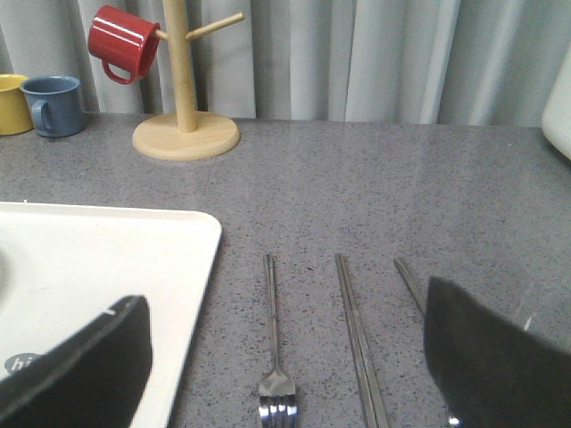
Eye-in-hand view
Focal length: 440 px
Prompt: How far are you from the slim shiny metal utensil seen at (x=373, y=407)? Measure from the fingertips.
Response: Estimated at 21.0 centimeters.

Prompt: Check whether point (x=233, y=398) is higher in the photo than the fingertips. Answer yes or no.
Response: No.

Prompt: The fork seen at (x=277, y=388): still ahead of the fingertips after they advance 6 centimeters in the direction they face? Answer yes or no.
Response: yes

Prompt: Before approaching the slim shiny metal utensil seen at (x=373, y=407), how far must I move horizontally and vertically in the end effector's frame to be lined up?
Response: Go 5.6 centimeters right and 15.7 centimeters down.

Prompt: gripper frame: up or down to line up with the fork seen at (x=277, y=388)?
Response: You'd move down.

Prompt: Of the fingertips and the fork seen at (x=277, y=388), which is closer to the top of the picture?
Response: The fingertips are nearer the top of the picture than the fork seen at (x=277, y=388).

